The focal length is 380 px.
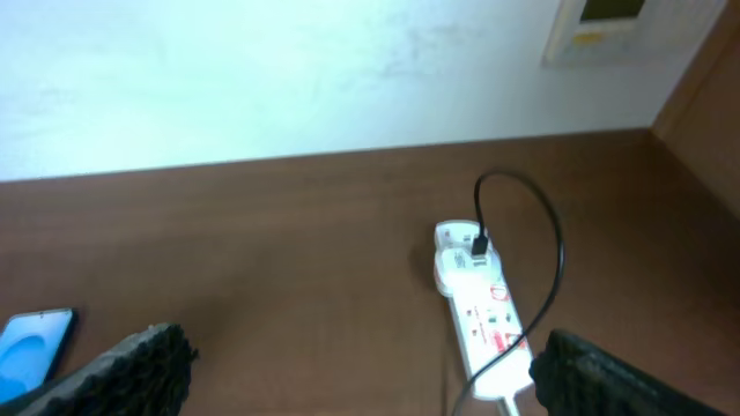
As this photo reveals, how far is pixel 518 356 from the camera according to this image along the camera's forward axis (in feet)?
1.223

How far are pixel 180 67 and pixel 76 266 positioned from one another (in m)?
0.296

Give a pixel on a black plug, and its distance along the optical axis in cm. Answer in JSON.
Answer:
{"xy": [479, 244], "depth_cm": 39.8}

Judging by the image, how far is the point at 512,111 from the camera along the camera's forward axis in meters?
0.599

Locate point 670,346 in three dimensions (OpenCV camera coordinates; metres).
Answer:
(0.325, 0.149, 0.398)

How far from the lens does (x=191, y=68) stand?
1.628 ft

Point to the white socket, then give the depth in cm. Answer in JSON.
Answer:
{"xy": [483, 306], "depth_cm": 40.6}

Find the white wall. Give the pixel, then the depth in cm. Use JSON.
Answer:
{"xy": [289, 69], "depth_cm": 51.2}

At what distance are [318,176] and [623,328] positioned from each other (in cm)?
44.1

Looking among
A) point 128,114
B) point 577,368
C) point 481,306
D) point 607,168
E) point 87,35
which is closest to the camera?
point 577,368

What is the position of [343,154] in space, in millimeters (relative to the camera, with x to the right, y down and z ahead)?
(-38, -87, 622)

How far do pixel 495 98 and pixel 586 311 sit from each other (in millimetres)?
329

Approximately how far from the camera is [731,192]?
52.1 centimetres

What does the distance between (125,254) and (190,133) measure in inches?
7.79

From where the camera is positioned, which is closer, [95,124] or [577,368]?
[577,368]

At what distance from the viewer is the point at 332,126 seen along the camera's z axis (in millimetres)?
589

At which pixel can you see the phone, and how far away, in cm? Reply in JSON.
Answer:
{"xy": [32, 346], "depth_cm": 41.0}

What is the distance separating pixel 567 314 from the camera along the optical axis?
425 mm

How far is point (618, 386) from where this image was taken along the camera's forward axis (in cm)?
6.6

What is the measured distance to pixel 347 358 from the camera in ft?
1.313

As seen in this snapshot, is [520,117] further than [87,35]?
Yes
